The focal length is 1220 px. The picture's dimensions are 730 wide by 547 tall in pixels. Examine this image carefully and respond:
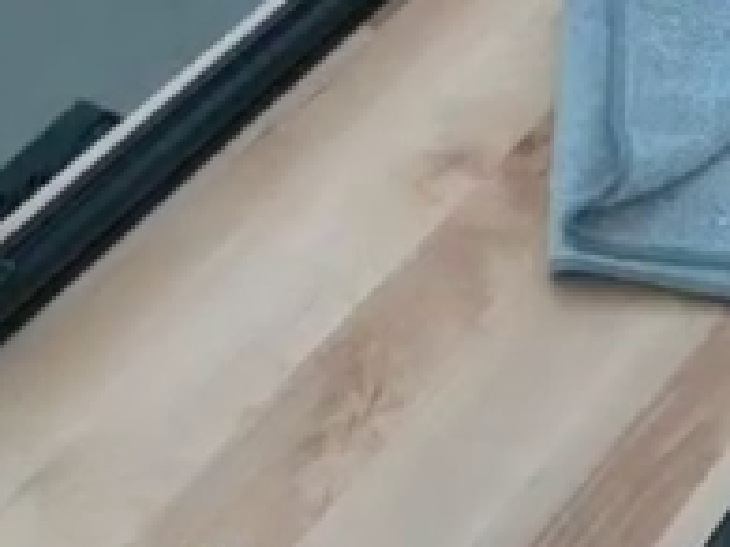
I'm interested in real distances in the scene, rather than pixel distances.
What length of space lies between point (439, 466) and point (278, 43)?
0.206m

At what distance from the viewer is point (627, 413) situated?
1.284 ft

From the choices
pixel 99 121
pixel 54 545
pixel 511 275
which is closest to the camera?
pixel 54 545

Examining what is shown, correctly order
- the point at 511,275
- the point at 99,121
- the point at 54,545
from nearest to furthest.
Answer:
the point at 54,545, the point at 511,275, the point at 99,121

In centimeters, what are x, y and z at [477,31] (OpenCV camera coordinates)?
(4.7, -9.9, 51.9)

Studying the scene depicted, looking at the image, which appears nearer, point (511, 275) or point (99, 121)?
point (511, 275)

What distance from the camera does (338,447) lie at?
0.393 meters

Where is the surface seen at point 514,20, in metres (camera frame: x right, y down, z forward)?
(0.062, -0.104, 0.521)

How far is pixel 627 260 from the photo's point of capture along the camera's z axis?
1.377 feet

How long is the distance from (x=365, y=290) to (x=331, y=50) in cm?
13.0

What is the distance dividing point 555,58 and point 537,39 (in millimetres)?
14

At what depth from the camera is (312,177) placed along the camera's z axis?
0.472m

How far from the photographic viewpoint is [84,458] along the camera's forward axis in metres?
0.399

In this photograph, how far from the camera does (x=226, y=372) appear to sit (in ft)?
1.363

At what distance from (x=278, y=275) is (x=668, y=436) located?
5.88 inches

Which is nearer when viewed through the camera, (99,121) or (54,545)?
(54,545)

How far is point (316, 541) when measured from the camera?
0.372m

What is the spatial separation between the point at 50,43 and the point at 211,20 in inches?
9.76

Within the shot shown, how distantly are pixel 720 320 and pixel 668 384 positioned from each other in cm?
3.2

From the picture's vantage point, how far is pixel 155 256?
1.487 ft

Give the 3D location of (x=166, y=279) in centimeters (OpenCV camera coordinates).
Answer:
(-7.3, 0.3, 44.6)

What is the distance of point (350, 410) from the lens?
40.2 cm
